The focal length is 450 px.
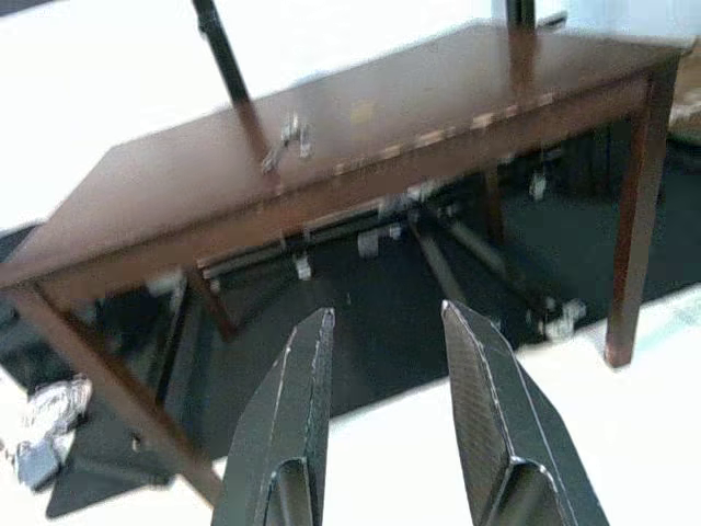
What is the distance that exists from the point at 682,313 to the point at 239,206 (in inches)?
38.04

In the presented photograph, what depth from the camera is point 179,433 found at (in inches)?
31.79

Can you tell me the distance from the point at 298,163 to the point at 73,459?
99.7cm

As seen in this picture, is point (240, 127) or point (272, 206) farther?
point (240, 127)

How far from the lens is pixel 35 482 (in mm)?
1067

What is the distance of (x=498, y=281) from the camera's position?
1114mm

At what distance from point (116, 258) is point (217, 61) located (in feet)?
2.453

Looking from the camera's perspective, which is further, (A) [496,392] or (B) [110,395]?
(B) [110,395]

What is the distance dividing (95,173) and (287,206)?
562mm

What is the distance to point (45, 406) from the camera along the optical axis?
125.6 centimetres

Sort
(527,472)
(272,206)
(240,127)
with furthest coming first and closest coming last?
(240,127)
(272,206)
(527,472)

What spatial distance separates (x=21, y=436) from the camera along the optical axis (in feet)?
3.894

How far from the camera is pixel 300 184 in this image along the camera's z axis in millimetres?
574

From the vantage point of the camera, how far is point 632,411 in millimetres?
839

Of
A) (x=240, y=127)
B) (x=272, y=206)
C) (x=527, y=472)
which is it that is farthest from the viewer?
(x=240, y=127)

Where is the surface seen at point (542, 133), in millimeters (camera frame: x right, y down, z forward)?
(253, -172, 597)

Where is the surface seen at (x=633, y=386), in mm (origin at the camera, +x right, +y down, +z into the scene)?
(552, 245, 877)

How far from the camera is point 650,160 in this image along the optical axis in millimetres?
669

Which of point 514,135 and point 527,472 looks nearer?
point 527,472

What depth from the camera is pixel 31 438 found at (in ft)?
3.858

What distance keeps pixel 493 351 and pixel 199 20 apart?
4.062 ft

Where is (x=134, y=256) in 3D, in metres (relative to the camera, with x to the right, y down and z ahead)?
(-0.286, -0.006, 0.585)

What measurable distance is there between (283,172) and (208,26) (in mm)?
704
